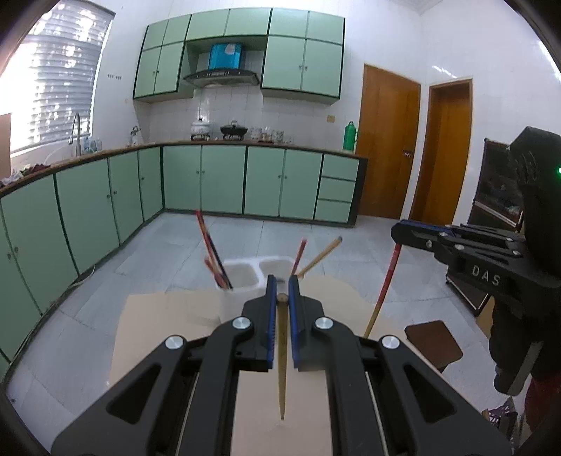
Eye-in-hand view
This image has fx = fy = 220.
Verify: the spot at pixel (340,131) has smaller depth from the camera than the spot at pixel (392,299). Answer yes or no.
Answer: No.
Verify: the spot at pixel (225,249) has smaller depth from the camera than the spot at pixel (226,351). Answer yes or no.
Answer: No.
Verify: the spot at pixel (142,289) has smaller depth from the camera than the spot at pixel (172,108). Answer yes or no.
Answer: Yes.
Please give distance of the spot at pixel (226,351) from the spot at pixel (142,289).
Answer: About 1.32 m.
Give me the depth of the spot at pixel (384,238).
Answer: About 2.13 m.
